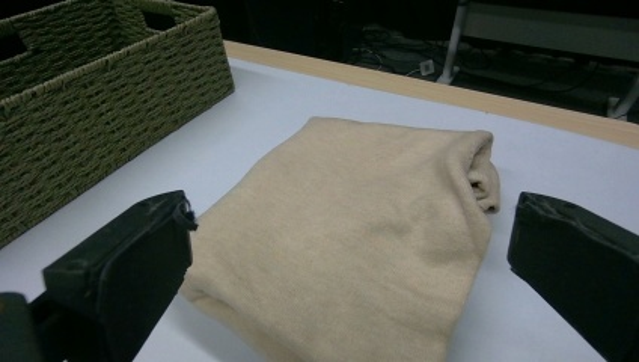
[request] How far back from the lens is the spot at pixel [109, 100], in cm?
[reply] Depth: 35.5 centimeters.
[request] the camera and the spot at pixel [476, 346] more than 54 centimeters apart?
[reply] no
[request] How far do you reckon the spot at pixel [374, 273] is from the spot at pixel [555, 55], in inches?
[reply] I get 86.5 inches.
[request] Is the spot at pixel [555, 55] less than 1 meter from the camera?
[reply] no
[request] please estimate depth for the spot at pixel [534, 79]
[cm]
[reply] Estimated at 170.6 centimeters.
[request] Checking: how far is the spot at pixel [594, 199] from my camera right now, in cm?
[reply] Looks like 32.2 centimeters.
